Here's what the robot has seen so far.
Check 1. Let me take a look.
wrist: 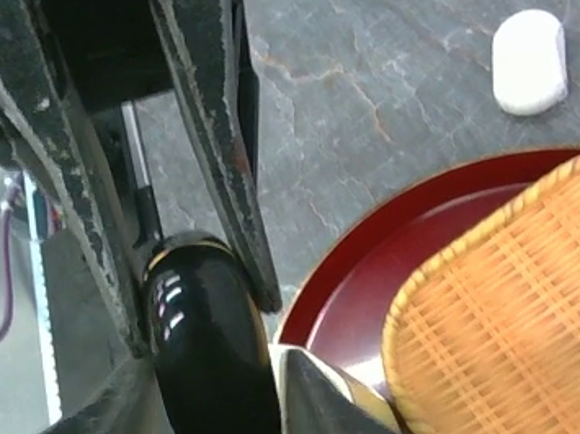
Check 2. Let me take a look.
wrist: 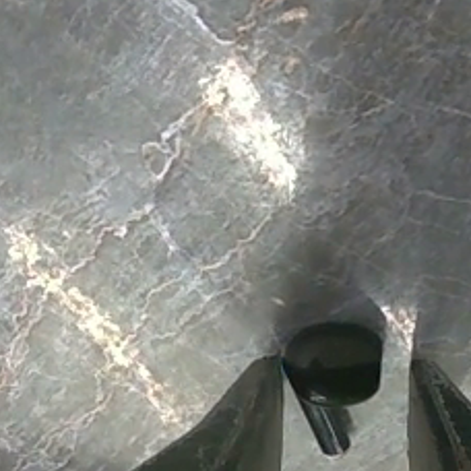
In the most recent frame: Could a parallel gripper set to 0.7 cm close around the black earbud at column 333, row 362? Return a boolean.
false
